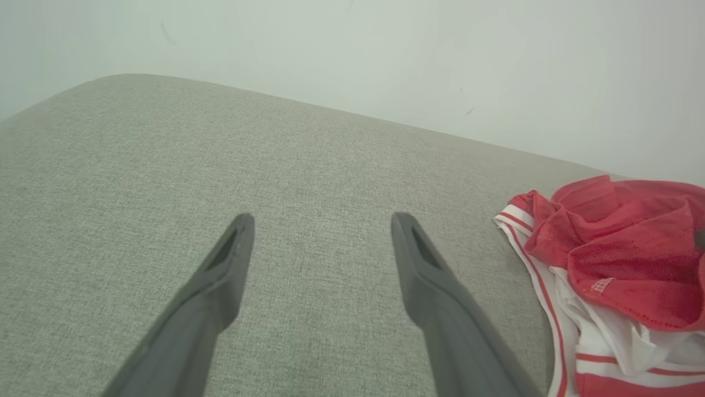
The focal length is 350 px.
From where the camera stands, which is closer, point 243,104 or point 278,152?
point 278,152

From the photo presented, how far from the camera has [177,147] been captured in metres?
0.295

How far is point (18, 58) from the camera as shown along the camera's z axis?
59.2cm

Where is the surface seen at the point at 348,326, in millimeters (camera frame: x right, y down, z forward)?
(-2, 75, 197)

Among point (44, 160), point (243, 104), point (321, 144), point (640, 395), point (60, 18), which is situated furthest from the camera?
point (60, 18)

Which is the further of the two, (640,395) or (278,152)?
(278,152)

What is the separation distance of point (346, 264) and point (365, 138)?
20.6 centimetres

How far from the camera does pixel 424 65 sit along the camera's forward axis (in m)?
0.636

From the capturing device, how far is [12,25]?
562 millimetres

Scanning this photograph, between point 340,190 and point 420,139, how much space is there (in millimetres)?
197

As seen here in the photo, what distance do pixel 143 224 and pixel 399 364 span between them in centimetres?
18.7

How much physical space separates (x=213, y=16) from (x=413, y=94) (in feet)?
1.262

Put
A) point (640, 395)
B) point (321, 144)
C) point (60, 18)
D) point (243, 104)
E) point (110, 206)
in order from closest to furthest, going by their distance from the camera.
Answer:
1. point (640, 395)
2. point (110, 206)
3. point (321, 144)
4. point (243, 104)
5. point (60, 18)

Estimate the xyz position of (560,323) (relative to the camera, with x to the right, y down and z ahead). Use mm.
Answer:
(138, 83, 230)

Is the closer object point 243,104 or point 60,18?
point 243,104

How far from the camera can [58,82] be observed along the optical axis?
0.620 m

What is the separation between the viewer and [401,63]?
0.631m

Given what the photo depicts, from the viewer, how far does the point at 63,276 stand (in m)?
0.177

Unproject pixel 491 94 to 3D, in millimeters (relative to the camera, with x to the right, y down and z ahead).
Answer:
(259, -194, 667)

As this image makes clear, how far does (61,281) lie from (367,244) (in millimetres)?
193

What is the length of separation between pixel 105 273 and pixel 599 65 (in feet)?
2.623

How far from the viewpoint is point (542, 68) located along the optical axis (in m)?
0.644

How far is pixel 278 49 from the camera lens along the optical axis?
611mm
